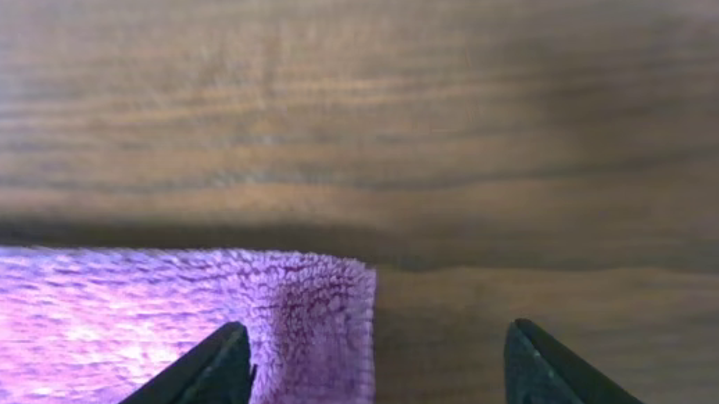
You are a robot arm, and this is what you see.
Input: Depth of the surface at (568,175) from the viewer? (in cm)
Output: 14.0 cm
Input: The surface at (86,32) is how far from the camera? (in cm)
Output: 17.7 cm
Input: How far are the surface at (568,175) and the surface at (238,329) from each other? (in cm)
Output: 10.8 cm
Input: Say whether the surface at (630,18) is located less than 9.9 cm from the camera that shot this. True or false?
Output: false
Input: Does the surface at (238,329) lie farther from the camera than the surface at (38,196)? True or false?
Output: false
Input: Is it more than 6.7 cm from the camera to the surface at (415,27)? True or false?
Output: true
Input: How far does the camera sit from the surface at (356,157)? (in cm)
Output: 14.9 cm
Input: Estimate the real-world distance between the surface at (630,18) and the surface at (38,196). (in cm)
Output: 21.6 cm
